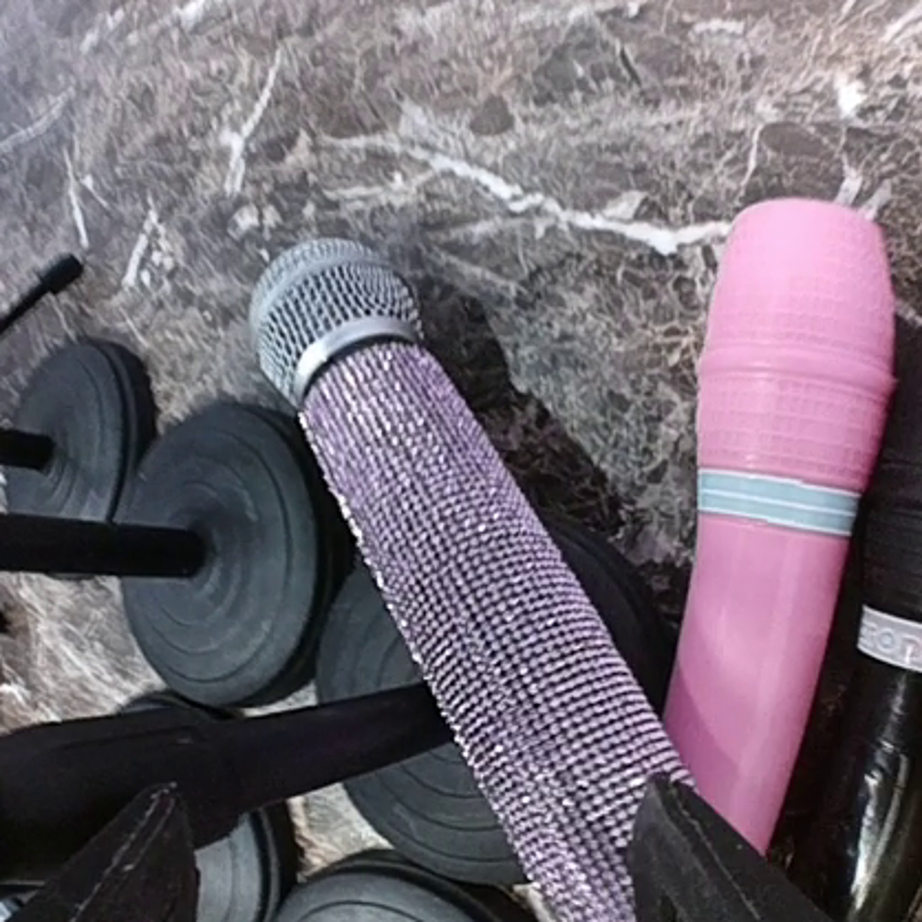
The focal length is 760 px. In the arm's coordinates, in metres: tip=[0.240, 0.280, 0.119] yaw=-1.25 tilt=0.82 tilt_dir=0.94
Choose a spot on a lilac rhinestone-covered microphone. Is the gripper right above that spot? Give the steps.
Lilac rhinestone-covered microphone: pixel (561, 740)
Where the gripper would land: (544, 761)
Error right in the image ≈ 0.003 m
Error up in the image ≈ 0.004 m
Image right, in the arm's axes = (cos(yaw), sin(yaw)) = (cos(-1.25), sin(-1.25)) = (0.315, -0.949)
Image up, in the arm's axes = (-sin(yaw), cos(yaw)) = (0.949, 0.315)
Move = error right × image right + error up × image up = 0.003 × (0.315, -0.949) + 0.004 × (0.949, 0.315) = (0.005, -0.002) m
Target = tip + move = (0.240, 0.280) + (0.005, -0.002) = (0.245, 0.278) m
Distance to move = √(0.005² + (-0.002)²) = 0.005 m
Lined up (within 0.02 m)? 0.005 < 0.02, so yes
